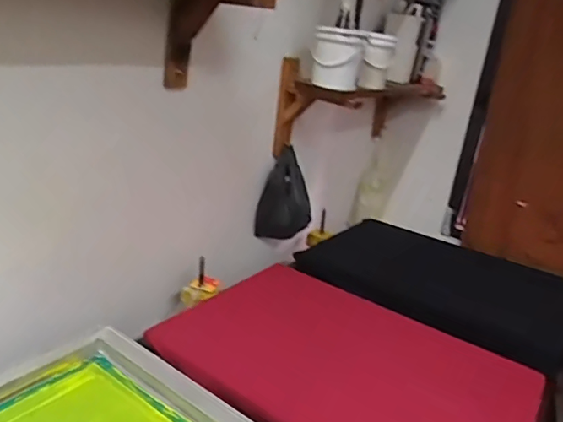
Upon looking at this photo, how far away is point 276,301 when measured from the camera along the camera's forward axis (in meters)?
1.081

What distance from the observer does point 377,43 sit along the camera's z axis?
1.175 metres

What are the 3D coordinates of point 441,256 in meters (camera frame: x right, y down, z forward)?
(0.470, 0.133, 1.462)

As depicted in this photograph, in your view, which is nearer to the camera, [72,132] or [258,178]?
[72,132]

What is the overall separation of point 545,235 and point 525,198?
133 millimetres

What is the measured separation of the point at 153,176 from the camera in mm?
1102

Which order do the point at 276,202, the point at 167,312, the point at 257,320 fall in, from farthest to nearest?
the point at 276,202 → the point at 167,312 → the point at 257,320

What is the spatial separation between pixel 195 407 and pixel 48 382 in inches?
8.97

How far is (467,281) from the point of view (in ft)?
4.818

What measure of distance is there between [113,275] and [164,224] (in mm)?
163

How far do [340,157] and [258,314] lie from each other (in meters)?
0.822

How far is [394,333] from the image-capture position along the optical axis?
100.2 centimetres

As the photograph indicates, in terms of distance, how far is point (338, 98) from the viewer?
1.105 metres

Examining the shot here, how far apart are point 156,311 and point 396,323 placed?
0.567 metres

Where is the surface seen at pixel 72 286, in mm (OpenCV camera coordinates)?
(-445, 161, 1055)

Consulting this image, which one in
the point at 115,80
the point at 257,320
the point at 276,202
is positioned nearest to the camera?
the point at 115,80

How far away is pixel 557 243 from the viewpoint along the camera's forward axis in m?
1.583

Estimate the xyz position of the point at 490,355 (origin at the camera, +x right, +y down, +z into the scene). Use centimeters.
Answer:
(39.5, 27.3, 93.5)

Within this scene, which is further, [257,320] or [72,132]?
[257,320]

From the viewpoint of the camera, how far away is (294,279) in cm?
112.3

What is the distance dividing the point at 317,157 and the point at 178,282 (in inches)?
27.60

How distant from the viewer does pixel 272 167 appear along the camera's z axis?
4.373 feet
